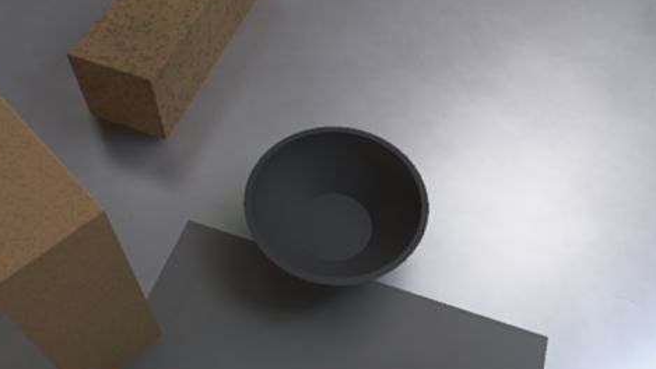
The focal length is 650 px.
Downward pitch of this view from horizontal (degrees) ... 57
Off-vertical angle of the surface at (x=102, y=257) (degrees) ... 0
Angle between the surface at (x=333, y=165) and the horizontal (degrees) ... 46
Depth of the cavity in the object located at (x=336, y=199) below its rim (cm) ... 3.1
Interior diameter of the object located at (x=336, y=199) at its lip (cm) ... 9.7
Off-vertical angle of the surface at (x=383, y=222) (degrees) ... 48
